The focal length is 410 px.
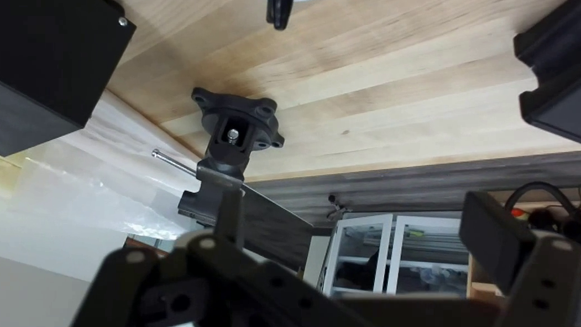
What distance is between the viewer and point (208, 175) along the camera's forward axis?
1.708 feet

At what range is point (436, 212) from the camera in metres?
2.979

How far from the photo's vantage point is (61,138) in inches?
28.48

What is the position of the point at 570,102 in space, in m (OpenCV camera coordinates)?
(0.191, -0.042, 0.283)

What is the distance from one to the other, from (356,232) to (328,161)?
2.820 metres

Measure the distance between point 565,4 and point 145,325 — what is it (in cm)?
35.6

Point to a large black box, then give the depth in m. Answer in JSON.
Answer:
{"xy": [15, 45], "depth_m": 0.347}

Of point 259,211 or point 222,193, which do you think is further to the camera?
point 259,211

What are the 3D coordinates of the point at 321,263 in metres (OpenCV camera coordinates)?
(0.283, 0.917, 3.745)

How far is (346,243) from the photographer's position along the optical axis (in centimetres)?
343.5

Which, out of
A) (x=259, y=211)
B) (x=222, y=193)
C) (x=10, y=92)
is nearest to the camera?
(x=10, y=92)

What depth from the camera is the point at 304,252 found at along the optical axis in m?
4.140

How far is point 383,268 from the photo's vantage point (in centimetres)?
293.7

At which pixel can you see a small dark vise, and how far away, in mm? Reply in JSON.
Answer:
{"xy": [231, 135], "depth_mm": 512}

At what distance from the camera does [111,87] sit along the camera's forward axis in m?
0.612

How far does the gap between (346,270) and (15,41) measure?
126.63 inches

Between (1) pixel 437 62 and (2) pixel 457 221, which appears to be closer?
(1) pixel 437 62

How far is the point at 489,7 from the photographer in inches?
13.12
